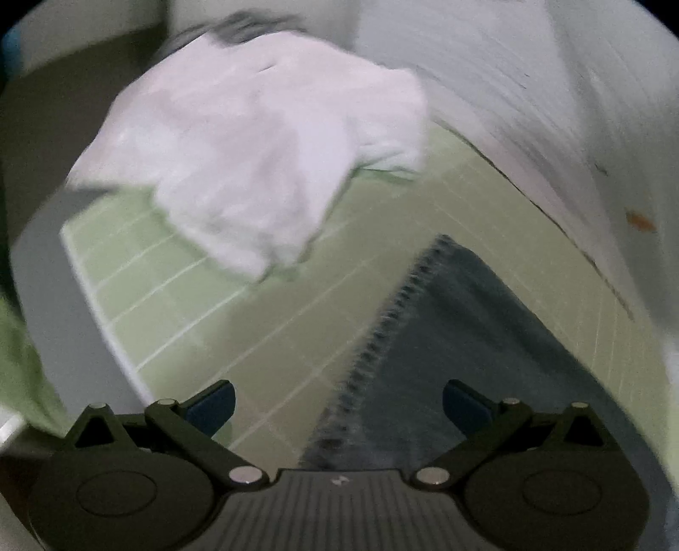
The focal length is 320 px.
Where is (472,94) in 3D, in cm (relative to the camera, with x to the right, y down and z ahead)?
(21.7, -36.0, 42.3)

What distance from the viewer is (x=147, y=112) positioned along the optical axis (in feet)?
0.741

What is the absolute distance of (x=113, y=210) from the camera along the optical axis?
0.209 metres

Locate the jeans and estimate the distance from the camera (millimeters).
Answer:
[458,339], 234 millimeters

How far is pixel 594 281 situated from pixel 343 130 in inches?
15.36

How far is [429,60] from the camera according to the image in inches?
16.25

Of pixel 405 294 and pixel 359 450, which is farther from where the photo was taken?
pixel 405 294

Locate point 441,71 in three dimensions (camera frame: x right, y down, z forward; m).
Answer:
(0.164, -0.401, 0.419)

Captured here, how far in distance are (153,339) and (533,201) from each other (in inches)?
19.34

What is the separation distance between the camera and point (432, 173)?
1.111 feet

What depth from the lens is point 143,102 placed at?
232 mm

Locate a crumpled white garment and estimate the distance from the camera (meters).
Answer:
(263,148), 0.221 meters

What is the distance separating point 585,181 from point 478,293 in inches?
14.79

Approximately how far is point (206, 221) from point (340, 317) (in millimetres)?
114

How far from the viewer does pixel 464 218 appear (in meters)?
0.314

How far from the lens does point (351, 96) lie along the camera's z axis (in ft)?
0.942

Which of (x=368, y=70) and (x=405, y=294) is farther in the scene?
(x=368, y=70)

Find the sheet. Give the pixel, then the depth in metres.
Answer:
(212, 330), 0.190 metres

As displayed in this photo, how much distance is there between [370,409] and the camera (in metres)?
0.192

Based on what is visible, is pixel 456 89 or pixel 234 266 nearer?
pixel 234 266
